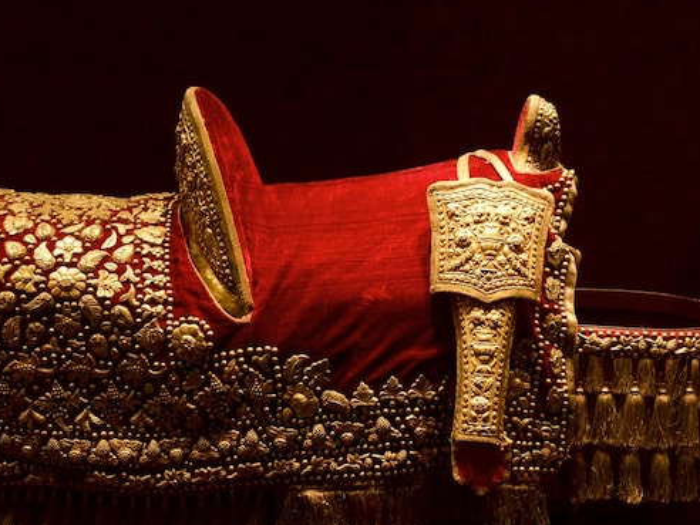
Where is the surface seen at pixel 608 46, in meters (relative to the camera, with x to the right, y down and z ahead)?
(0.50, -0.42, 2.53)

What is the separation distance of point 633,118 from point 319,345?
94 cm

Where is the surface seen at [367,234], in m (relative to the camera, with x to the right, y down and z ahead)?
(0.03, -0.04, 2.01)

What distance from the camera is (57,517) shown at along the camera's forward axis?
204 cm

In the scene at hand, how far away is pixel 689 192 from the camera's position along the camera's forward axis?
2562mm

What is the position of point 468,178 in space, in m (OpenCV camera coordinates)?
(0.18, -0.13, 1.98)

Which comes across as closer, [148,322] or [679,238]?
[148,322]

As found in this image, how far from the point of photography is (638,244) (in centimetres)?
259

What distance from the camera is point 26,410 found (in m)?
1.96

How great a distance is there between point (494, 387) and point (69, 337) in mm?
629

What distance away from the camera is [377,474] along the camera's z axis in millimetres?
1954

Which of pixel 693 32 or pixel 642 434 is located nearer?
pixel 642 434

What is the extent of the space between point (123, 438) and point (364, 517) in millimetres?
377

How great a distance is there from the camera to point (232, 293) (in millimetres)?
1960

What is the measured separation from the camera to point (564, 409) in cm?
194

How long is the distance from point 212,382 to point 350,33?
898 mm

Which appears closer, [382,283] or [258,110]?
[382,283]

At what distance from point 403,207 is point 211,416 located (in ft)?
1.41

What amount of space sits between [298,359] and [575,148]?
2.91 feet

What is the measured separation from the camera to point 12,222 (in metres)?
2.01

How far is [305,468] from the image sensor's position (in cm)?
196
